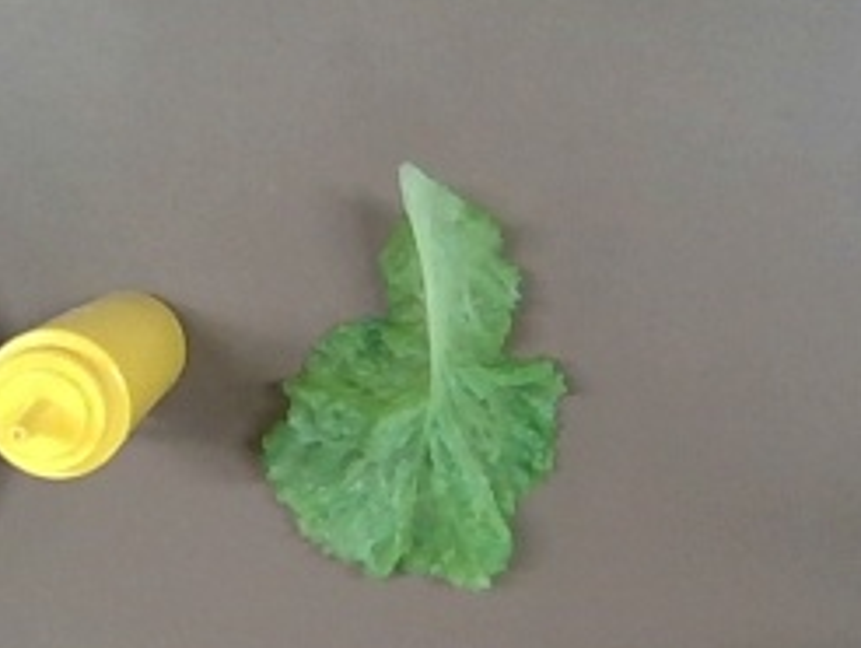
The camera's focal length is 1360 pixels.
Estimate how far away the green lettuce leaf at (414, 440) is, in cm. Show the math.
Actual size ≈ 14.0 cm
Endpoints: (350, 561), (511, 262)
Apparent size = √((511 − 350)² + (561 − 262)²) = 340 px
Depth = focal length × actual size ÷ apparent size = 1360 × 14.0 ÷ 340 = 56.0 cm
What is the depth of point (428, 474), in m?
0.554
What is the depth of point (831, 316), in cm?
55.2
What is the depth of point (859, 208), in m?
0.542
